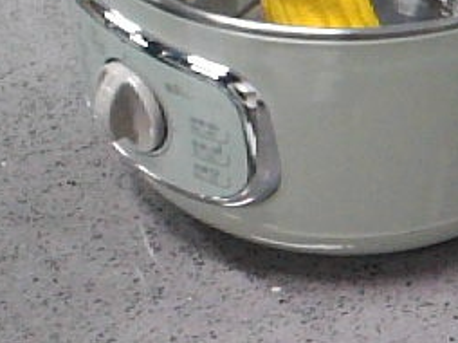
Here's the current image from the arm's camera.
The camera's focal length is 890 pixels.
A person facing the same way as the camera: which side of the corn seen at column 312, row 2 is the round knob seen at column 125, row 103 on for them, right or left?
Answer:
left
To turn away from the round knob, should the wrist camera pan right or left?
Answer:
right
